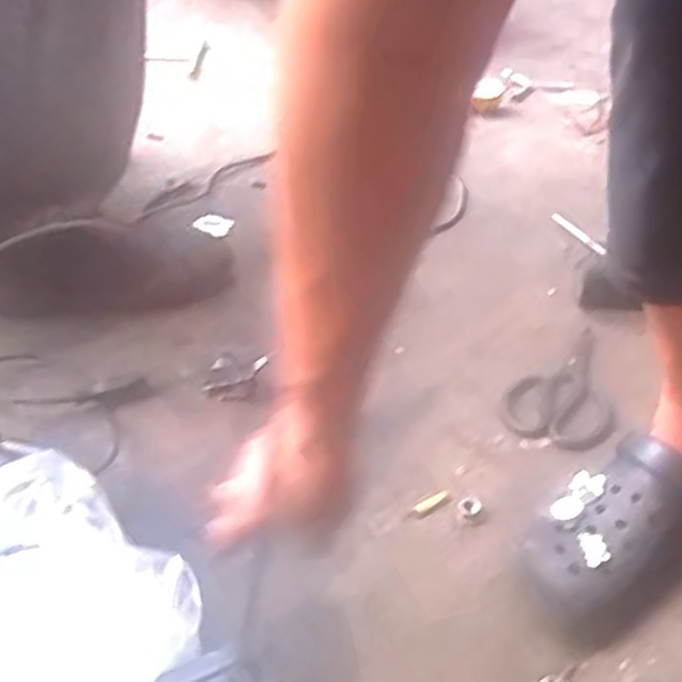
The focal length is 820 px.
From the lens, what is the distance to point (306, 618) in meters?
0.586

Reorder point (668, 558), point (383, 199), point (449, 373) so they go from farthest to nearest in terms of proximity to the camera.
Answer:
point (449, 373), point (668, 558), point (383, 199)

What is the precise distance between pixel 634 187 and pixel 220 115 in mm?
1082

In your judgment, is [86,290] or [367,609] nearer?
[367,609]

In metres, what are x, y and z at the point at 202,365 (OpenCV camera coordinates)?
(-0.135, 0.027, 0.839)

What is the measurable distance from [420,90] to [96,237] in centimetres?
72.7

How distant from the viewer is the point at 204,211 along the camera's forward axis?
111.6 cm

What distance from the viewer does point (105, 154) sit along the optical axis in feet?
2.793

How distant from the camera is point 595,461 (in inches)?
27.62

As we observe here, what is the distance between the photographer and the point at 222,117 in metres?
1.403

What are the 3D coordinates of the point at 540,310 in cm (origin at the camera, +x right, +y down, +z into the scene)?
(22.9, -3.4, 92.6)

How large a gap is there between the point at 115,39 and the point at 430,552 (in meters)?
0.538

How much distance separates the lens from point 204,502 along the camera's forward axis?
684mm

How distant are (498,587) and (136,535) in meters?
0.290

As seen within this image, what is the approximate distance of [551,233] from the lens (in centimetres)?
105.9

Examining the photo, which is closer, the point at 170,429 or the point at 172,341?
the point at 170,429

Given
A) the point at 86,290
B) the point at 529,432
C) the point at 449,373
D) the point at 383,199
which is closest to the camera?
the point at 383,199

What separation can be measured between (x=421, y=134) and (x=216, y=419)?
51.6 cm

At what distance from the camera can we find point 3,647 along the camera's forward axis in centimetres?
48.5

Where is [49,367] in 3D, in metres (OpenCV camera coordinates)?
(-0.281, 0.029, 0.838)

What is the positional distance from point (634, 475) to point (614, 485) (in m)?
0.018

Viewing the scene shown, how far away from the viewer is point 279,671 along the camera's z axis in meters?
0.542

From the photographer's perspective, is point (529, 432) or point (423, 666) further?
point (529, 432)
